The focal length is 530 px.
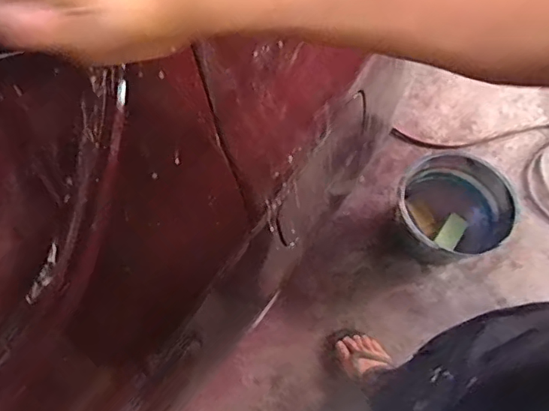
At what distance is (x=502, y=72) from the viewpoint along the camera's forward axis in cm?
31.3

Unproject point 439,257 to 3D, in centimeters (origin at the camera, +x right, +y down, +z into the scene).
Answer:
(42.3, 13.2, 147.5)

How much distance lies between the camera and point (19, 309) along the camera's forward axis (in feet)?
1.19

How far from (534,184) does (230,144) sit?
125.4cm

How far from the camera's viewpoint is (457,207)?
139.1 centimetres

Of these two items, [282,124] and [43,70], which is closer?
[43,70]

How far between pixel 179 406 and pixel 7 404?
0.43m

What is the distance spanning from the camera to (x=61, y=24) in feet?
0.83

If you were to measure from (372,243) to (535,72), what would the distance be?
1182 mm

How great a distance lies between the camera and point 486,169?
133.0 centimetres

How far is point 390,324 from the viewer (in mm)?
1391

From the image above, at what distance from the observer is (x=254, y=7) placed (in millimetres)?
280

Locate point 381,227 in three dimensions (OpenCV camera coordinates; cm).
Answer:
(28.1, 5.5, 148.7)

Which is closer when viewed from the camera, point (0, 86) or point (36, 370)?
point (0, 86)

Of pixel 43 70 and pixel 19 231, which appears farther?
pixel 19 231

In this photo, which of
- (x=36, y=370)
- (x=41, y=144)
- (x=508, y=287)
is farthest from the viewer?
(x=508, y=287)

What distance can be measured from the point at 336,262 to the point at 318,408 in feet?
1.18

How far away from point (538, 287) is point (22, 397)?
4.285 feet

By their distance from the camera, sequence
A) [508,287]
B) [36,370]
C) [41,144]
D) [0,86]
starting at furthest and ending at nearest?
[508,287], [36,370], [41,144], [0,86]

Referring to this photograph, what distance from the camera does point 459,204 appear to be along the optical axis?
1.39m

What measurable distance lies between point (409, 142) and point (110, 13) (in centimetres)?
141.9

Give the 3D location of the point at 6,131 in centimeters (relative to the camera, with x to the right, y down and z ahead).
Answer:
(-15.9, -4.4, 29.3)

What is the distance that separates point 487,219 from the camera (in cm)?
137.1
